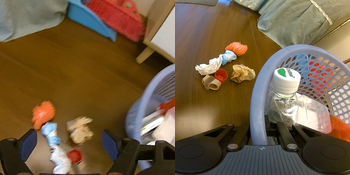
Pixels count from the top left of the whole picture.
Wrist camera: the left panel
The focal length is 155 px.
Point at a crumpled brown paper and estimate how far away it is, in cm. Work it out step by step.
Position in the image: (80, 129)
Endpoints: (76, 117), (86, 141)
Size in the image = sqrt((86 - 76)^2 + (141 - 117)^2) = 26 px
True size: about 6.6 cm
Distance = focal length * true size / size in the image = 155 * 6.6 / 26 = 39.3 cm
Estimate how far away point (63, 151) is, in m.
0.376
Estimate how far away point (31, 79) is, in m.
0.462
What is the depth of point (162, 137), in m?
0.291
